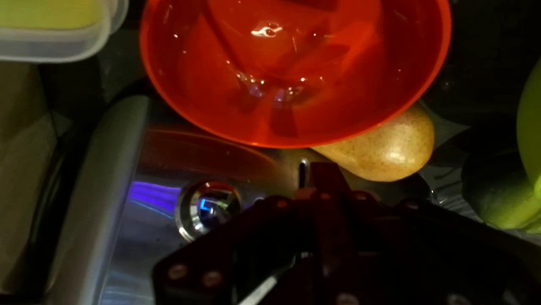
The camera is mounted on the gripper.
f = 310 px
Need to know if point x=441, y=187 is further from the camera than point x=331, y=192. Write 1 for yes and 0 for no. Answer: 1
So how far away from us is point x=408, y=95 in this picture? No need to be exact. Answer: 15 centimeters
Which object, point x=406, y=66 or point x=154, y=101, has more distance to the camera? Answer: Point x=154, y=101
